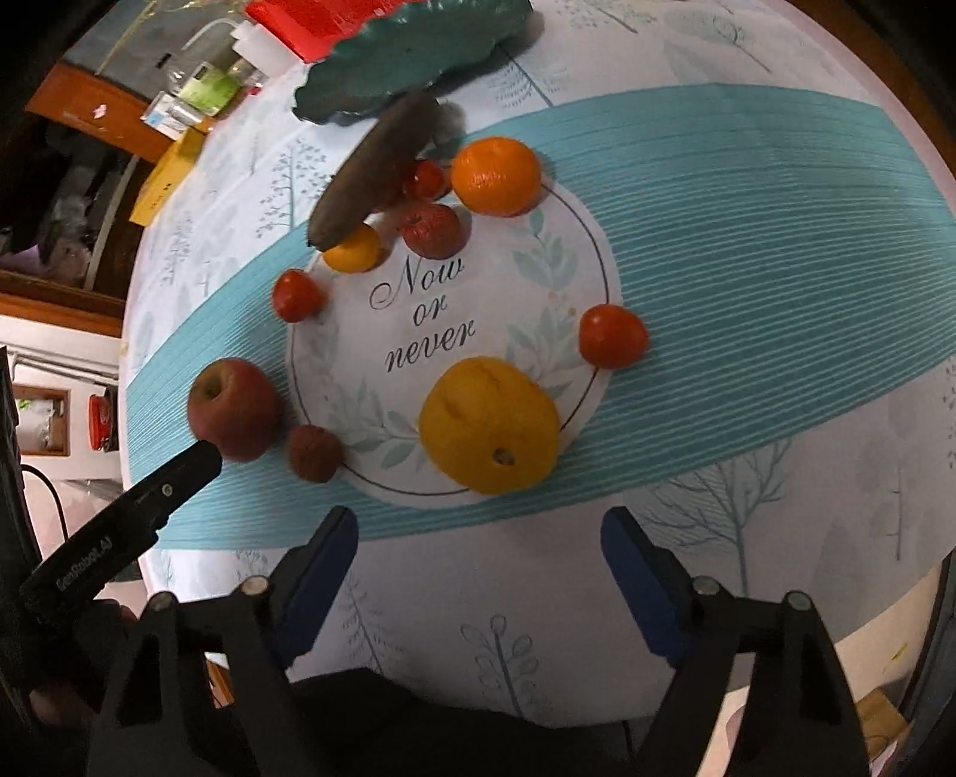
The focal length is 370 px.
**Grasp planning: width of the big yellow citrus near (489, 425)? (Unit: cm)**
5.4 cm

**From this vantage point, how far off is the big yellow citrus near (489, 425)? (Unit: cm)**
12.3 cm

